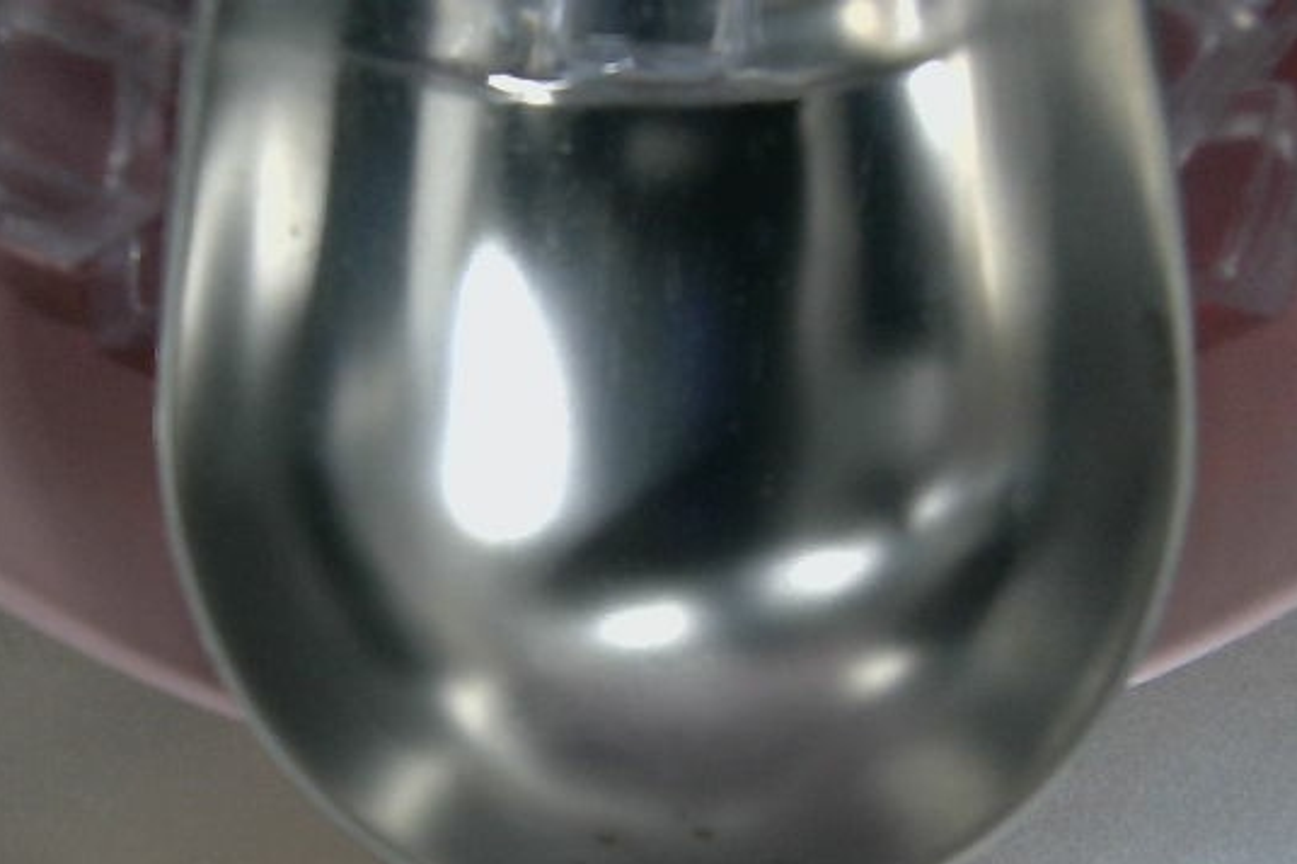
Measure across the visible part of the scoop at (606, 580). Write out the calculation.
Actual span ≈ 9.9 cm
Edge pixels: (187, 580), (1162, 580)
Span in pixels = 1162 − 187 = 975 px
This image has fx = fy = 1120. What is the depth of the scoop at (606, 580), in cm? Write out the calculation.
Depth = focal length × actual span / span in pixels = 1120 × 9.9 / 975 = 11.4 cm
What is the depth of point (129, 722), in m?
0.249
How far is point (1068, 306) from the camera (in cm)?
11.4
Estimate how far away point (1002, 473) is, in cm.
11.4
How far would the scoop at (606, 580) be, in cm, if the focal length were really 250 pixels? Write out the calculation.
Depth = focal length × actual span / span in pixels = 250 × 9.9 / 975 = 2.5 cm
